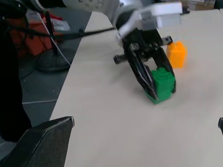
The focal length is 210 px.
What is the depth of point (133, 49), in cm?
29.2
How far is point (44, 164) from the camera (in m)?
0.069
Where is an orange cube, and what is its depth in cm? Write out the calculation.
Position in the image: (177, 54)
Edge pixels: (176, 41), (176, 68)
Size in pixels = 68 − 41 = 27 px
True size ≈ 4.9 cm
Depth = focal length × true size ÷ size in pixels = 210 × 4.9 ÷ 27 = 38.1 cm
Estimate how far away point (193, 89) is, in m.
0.346
